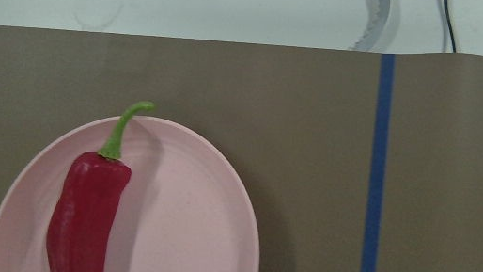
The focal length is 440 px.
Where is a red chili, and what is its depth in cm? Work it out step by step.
Pixel: (83, 240)
Opposite edges: (58, 201), (114, 217)
Size in pixels = sqrt((114 - 58)**2 + (217 - 201)**2) = 58 px
True size ~ 4.0 cm
Depth = focal length * true size / size in pixels = 440 * 4.0 / 58 = 30.3 cm
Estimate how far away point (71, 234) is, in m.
0.302
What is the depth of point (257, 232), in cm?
29.1
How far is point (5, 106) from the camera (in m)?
0.376
